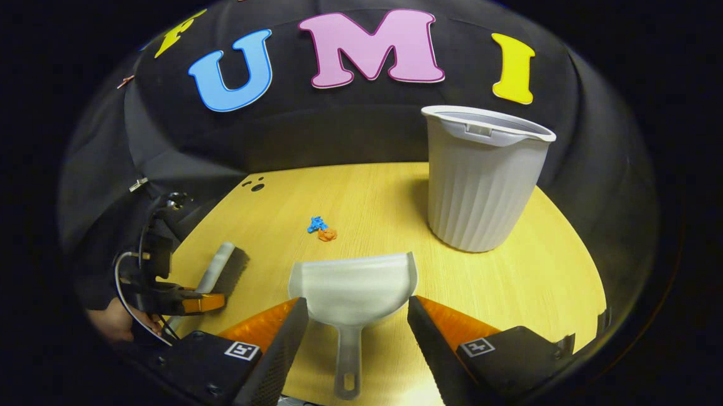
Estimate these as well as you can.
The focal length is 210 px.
estimated 3D distance, the point at [250, 76] to the point at [399, 159] (centimeters)	56.3
the point at [456, 178] depth value (centimeters)	26.4
direct distance the point at [346, 299]–the point at [456, 178] (centimeters)	26.4
the point at [260, 277] depth value (centimeters)	32.6
